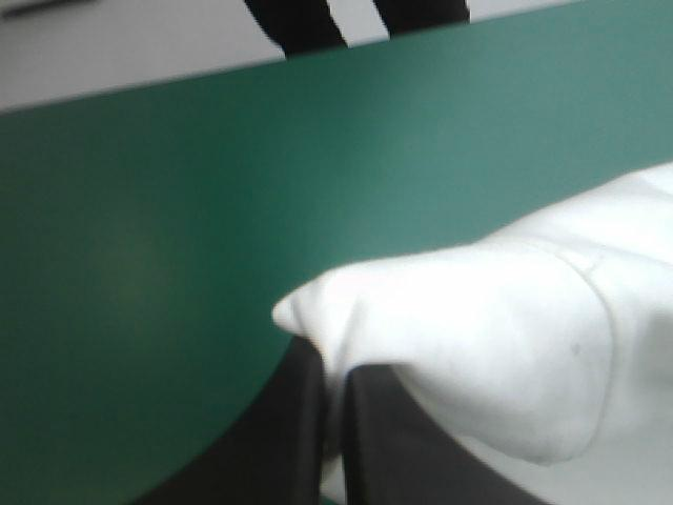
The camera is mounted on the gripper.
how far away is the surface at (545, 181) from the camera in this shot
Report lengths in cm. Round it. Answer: The depth is 46cm.
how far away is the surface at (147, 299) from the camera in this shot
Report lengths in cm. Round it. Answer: The depth is 45cm.
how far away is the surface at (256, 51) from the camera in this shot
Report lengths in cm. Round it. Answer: The depth is 174cm.
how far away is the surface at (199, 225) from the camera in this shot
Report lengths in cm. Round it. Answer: The depth is 47cm.
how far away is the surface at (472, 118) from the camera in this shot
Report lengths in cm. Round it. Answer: The depth is 50cm.
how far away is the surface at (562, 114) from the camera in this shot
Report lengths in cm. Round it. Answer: The depth is 50cm.
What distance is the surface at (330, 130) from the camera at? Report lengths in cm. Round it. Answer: 51cm from the camera.
